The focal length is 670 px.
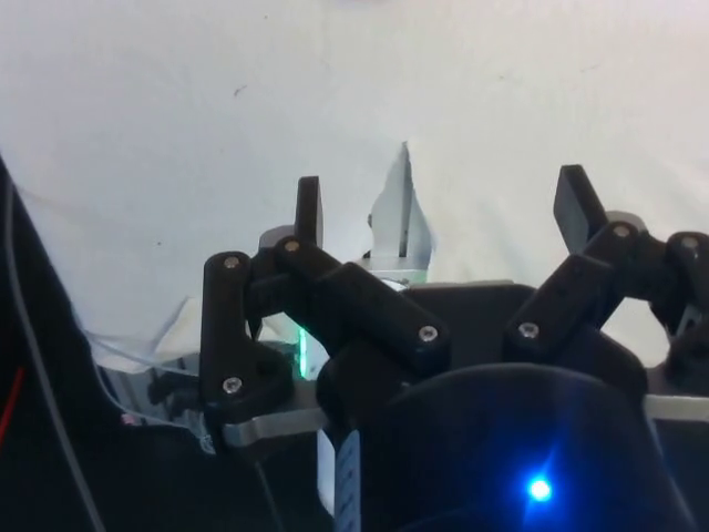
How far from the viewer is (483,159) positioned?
25.44 inches

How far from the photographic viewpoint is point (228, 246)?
73.2cm

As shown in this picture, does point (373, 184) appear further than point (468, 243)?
No

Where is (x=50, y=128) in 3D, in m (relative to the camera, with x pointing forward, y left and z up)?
(0.613, 0.276, 0.135)

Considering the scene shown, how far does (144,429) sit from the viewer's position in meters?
1.03

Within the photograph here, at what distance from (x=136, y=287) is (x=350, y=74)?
36.7cm

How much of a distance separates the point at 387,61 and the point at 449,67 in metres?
0.05

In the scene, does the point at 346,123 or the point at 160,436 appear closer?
the point at 346,123

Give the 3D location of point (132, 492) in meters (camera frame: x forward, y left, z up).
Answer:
(1.024, 0.338, -0.324)

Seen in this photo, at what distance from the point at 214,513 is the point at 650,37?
850 mm

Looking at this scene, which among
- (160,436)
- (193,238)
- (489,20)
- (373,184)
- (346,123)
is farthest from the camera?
(160,436)

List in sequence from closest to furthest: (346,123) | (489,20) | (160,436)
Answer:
(489,20), (346,123), (160,436)

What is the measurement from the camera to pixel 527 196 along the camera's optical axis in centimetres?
68.2

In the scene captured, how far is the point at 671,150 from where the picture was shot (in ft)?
2.11

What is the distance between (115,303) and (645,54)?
0.61m

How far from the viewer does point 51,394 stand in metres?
1.06

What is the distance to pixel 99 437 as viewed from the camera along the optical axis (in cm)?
105.1

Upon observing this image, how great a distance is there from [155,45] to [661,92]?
436 mm

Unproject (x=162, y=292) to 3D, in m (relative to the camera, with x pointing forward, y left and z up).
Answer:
(0.784, 0.226, -0.016)

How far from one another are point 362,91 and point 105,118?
231mm

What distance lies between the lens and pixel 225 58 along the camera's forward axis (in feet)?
1.85

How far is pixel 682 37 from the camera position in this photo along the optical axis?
22.01 inches
